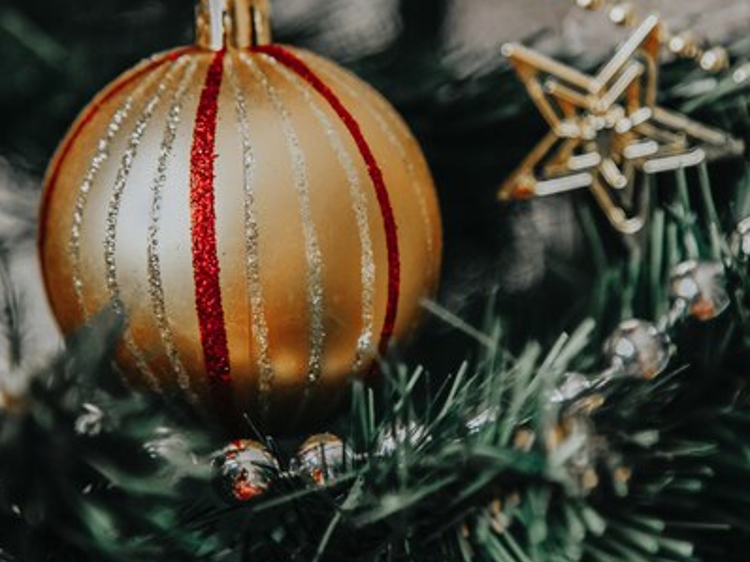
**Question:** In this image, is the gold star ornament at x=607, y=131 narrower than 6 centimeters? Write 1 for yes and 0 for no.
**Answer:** 1

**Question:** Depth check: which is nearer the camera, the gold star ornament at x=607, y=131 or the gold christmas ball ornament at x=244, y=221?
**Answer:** The nearer one is the gold christmas ball ornament.

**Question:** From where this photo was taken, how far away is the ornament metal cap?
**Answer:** Looks like 30.3 centimeters.

